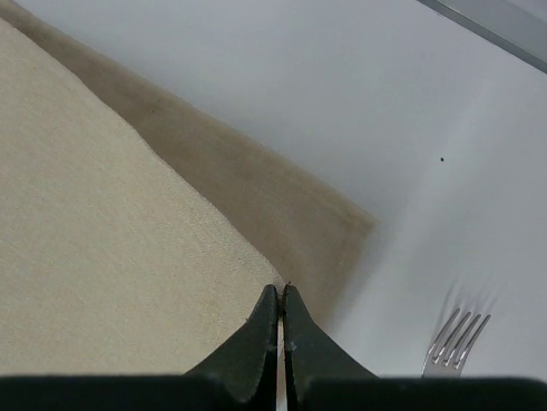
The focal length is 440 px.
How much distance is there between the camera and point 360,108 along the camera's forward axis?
276 mm

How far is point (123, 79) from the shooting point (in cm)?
27.8

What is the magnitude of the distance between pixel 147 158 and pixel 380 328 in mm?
180

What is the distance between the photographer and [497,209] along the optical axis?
27.5cm

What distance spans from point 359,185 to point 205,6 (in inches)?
5.82

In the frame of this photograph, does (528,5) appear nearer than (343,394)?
No

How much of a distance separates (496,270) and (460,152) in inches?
3.14

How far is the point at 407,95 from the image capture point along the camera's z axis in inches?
10.85

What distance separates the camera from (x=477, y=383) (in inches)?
1.25

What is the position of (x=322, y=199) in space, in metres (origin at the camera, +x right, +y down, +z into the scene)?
(0.031, -0.003, 0.276)

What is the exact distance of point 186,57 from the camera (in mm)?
278

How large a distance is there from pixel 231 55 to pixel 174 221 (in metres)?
0.109

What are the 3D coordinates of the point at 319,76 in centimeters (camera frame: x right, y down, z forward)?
(2.9, -8.1, 27.6)

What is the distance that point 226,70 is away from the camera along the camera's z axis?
27.7 cm

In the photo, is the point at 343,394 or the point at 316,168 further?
the point at 316,168

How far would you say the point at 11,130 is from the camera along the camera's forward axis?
268 millimetres

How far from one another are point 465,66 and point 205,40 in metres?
0.164

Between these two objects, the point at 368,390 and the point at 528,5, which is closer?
the point at 368,390

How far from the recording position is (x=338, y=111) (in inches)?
10.88

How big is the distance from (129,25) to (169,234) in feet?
0.439

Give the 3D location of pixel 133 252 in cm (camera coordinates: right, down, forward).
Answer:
(-8.5, 2.9, 26.5)
